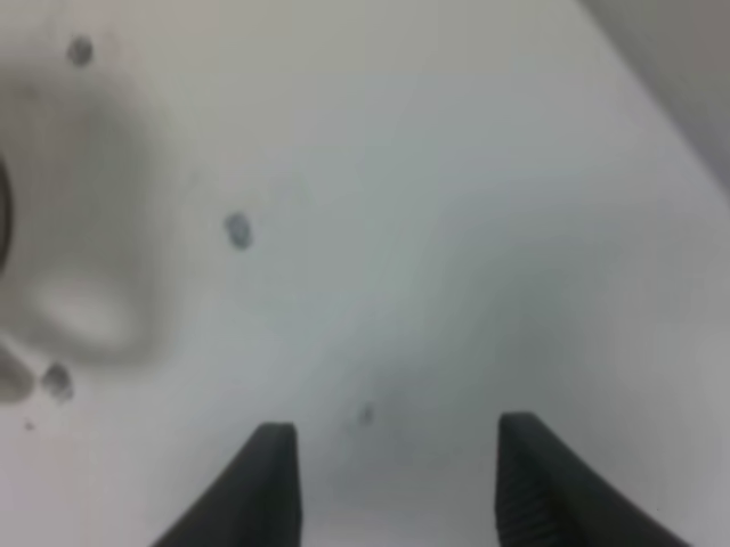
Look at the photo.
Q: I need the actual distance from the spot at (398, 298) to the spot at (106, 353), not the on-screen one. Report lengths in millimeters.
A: 99 millimeters
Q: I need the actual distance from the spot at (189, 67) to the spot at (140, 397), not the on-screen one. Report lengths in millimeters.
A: 110 millimeters
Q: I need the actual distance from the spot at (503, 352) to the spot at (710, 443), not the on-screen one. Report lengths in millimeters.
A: 106 millimeters
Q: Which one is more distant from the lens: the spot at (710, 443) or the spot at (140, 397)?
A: the spot at (710, 443)
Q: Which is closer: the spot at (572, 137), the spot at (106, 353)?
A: the spot at (106, 353)
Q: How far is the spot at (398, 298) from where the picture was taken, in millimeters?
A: 249 millimeters
